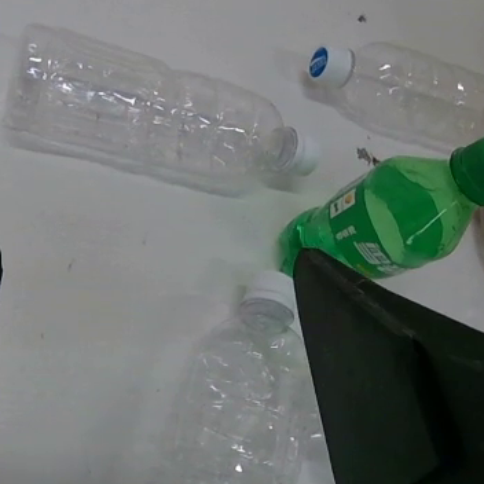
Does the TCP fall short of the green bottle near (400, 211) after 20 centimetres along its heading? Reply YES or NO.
NO
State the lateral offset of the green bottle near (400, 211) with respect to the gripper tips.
right 12.6 centimetres
